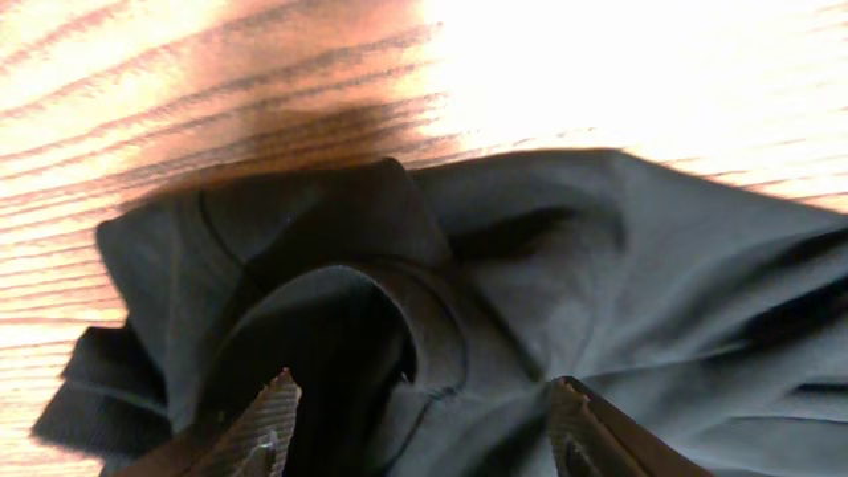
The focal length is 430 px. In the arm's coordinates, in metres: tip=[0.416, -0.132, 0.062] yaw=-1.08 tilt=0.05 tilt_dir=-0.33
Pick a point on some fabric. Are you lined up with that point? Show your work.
Fabric: at (443, 285)
Where the gripper would land: (419, 327)
Error right in the image ≈ 0.008 m
Error up in the image ≈ 0.004 m
Image right, in the arm's axes = (cos(yaw), sin(yaw)) = (cos(-1.08), sin(-1.08)) = (0.471, -0.882)
Image up, in the arm's axes = (-sin(yaw), cos(yaw)) = (0.882, 0.471)
Move = error right * image right + error up * image up = 0.008 * (0.471, -0.882) + 0.004 * (0.882, 0.471) = (0.007, -0.005) m
New position = tip + move = (0.416, -0.132) + (0.007, -0.005) = (0.423, -0.137) m
Distance to move = sqrt(0.007^2 + (-0.005)^2) = 0.009 m
Lined up (within 0.02 m)? 0.009 < 0.02, so yes
